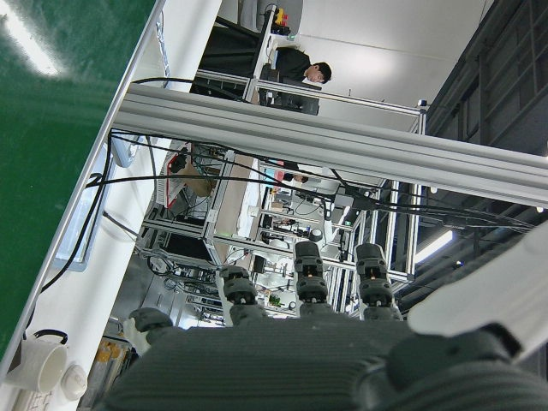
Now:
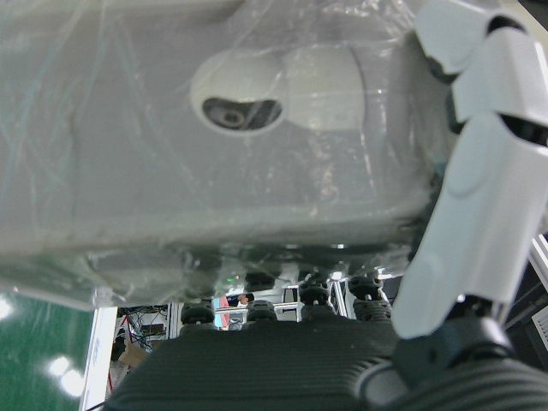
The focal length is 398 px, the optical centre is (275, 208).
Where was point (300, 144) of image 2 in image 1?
out of view
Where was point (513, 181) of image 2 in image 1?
out of view
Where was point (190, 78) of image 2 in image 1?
out of view
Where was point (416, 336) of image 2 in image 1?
on the gripper
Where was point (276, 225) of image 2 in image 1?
out of view
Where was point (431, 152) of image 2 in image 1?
out of view
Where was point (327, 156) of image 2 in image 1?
out of view
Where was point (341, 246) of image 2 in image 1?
out of view
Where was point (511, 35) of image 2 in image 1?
out of view
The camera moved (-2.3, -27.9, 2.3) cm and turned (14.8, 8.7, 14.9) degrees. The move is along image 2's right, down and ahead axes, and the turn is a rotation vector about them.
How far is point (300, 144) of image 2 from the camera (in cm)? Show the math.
In image 1: out of view, so can't triangulate
Depth ≈ 11.1 cm
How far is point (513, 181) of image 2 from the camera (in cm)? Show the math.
In image 1: out of view, so can't triangulate
Depth ≈ 8.1 cm
